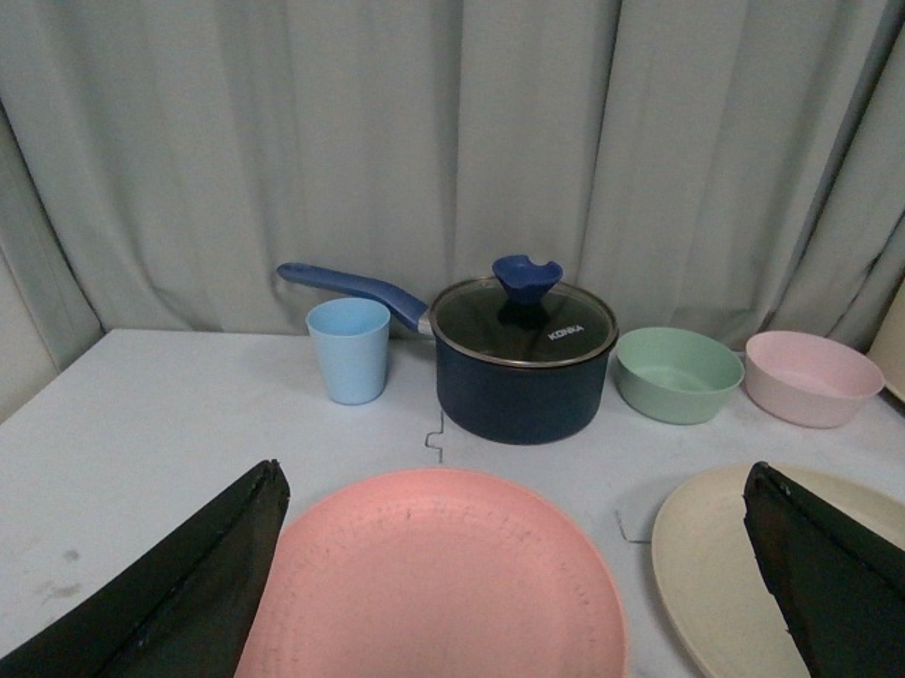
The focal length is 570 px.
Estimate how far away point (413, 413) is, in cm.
54.4
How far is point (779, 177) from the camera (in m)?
0.526
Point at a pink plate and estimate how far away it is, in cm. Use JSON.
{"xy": [422, 572], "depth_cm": 38.2}
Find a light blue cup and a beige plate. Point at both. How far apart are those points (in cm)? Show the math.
Light blue cup: at (354, 380), depth ≈ 53.2 cm
Beige plate: at (696, 601), depth ≈ 36.3 cm
Offset in the image plane ≈ 28.3 cm
Depth offset = 53.2 - 36.3 = 16.9 cm
Straight-line distance = √(offset in the image plane² + depth offset²) = √(28.3² + 16.9²) = 33.0 cm
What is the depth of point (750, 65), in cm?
47.2
